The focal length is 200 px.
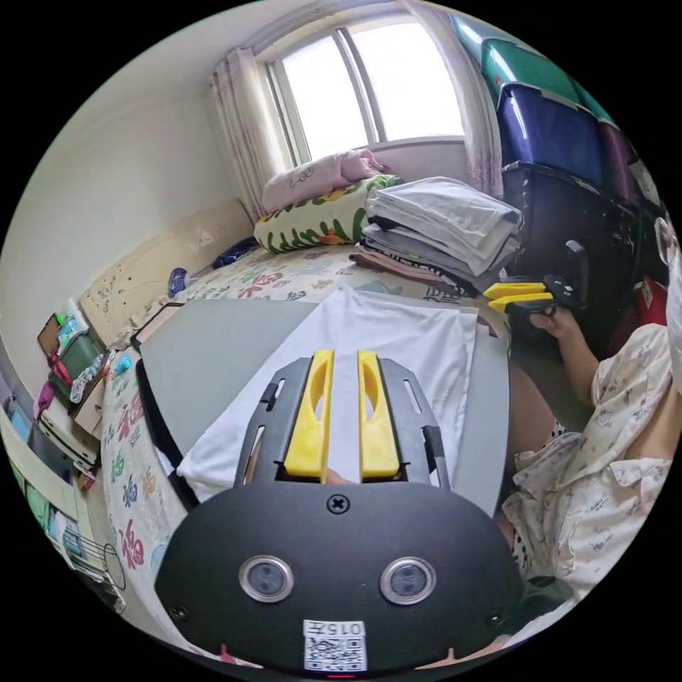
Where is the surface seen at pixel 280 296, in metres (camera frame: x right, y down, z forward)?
(-0.319, -0.254, 0.960)

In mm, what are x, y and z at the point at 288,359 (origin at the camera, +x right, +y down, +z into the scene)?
(-162, 36, 570)

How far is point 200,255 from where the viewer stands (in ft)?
7.713

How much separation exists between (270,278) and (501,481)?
1.408 m

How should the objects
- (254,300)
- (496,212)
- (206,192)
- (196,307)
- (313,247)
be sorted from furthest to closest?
(206,192), (313,247), (196,307), (254,300), (496,212)

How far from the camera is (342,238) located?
138.0 cm

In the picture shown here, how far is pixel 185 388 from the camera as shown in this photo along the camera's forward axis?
0.600m

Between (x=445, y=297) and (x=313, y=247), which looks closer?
(x=445, y=297)

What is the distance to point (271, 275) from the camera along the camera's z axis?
1.272 metres

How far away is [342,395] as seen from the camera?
17.31 inches

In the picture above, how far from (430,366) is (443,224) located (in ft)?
1.759

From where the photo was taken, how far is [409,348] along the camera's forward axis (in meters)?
0.496

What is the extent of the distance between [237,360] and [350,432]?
475 millimetres

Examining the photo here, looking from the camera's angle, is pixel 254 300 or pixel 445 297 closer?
pixel 445 297

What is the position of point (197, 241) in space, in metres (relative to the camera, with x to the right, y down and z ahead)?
(-2.207, -1.582, 2.269)

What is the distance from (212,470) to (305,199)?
1940 mm

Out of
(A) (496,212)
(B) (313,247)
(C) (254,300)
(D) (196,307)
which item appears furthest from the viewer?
(B) (313,247)

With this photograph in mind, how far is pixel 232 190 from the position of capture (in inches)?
96.40

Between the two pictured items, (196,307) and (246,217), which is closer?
(196,307)

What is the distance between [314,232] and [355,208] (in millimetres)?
416

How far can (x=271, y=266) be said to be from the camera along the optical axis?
4.843ft

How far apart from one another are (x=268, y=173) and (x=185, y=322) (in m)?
2.164

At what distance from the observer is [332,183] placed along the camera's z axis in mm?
1241
